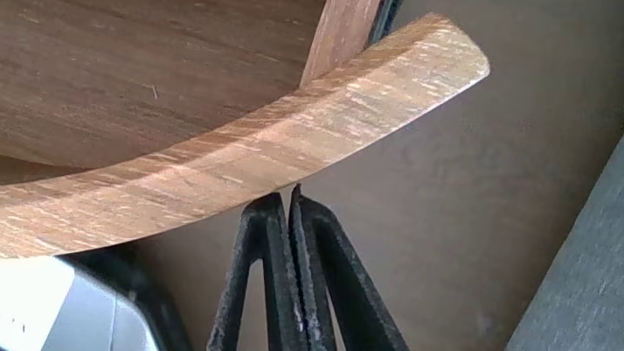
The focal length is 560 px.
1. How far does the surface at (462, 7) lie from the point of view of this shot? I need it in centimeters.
71.2 centimeters
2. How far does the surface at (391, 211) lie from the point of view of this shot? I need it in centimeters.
69.3 centimeters
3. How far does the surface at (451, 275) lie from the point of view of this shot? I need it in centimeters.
68.7 centimeters
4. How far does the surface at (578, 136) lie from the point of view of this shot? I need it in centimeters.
69.2 centimeters
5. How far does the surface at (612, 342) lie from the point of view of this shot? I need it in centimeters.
44.9 centimeters
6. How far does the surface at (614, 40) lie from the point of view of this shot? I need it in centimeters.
70.3 centimeters
